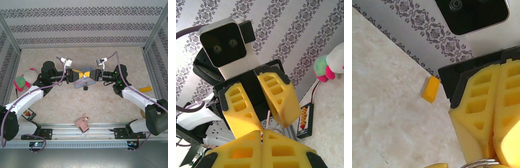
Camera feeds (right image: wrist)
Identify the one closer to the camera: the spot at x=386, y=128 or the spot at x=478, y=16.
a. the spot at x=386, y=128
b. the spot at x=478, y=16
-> b
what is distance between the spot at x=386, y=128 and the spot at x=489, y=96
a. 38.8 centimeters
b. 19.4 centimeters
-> a
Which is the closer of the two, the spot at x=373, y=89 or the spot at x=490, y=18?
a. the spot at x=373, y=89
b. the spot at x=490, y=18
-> b
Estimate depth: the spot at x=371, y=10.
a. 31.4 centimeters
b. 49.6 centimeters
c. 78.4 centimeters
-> c
